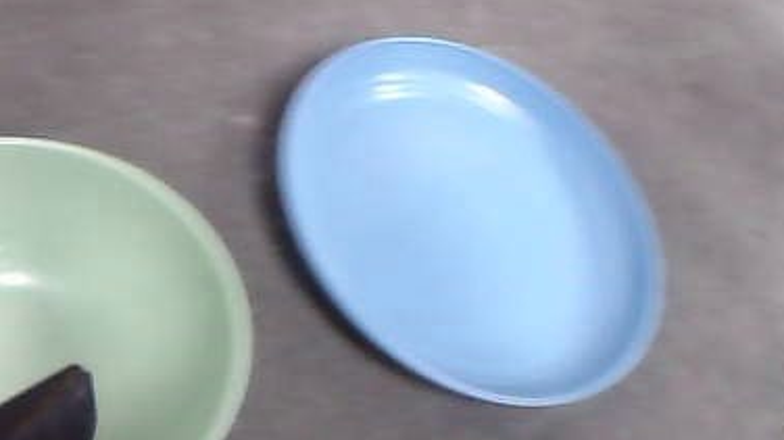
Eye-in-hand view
[request] Camera distance of the blue plate at (466, 215)?
A) 18.5 in B) 10.2 in
[reply] A
[request] Could you work out how far sideways the hand needs to shift to line up with the blue plate at (466, 215), in inches?
[reply] 0.3 in right
